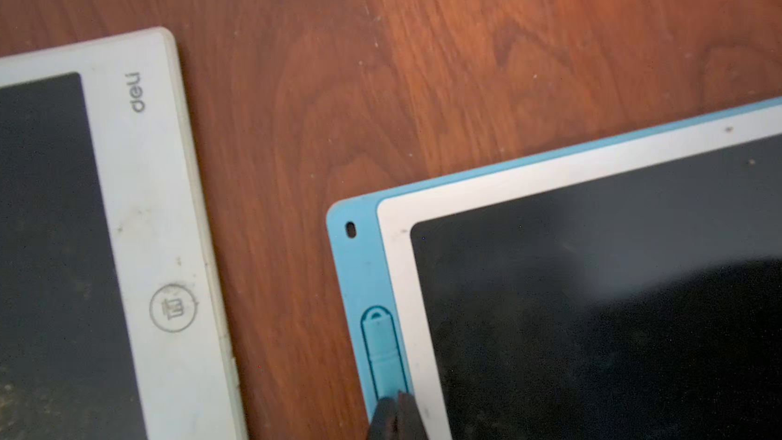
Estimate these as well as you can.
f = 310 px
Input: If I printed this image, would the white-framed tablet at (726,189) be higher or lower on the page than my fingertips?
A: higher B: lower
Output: A
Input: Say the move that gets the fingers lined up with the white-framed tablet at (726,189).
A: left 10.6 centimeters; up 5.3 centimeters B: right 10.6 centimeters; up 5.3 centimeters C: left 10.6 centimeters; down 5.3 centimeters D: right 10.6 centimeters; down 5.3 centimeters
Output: B
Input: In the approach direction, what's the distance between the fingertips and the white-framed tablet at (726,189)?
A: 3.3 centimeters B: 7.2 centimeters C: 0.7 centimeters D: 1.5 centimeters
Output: A
